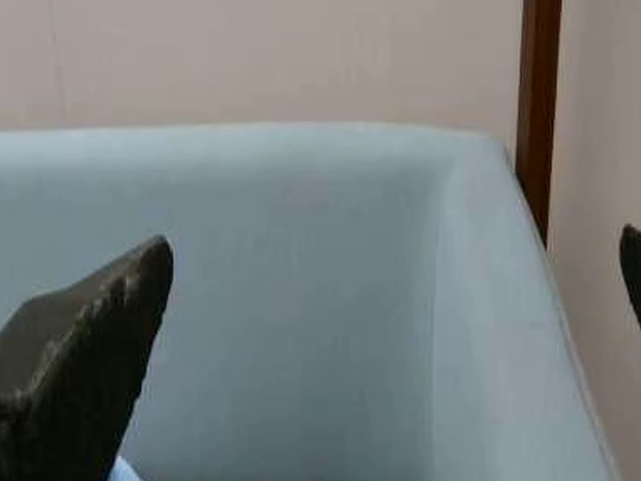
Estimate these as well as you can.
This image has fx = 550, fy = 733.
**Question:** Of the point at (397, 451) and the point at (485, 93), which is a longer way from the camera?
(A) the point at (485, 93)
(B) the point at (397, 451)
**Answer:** A

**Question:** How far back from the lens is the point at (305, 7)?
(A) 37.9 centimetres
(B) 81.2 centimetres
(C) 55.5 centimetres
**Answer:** B

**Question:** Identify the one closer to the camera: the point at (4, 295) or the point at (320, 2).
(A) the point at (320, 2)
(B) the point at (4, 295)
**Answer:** B

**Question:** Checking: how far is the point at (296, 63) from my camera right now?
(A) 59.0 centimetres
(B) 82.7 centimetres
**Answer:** B

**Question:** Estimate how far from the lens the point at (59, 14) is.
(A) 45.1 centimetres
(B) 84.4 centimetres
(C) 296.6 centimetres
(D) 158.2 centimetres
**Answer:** B

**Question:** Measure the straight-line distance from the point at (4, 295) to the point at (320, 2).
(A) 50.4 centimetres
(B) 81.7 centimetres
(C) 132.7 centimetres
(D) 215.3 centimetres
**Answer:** A

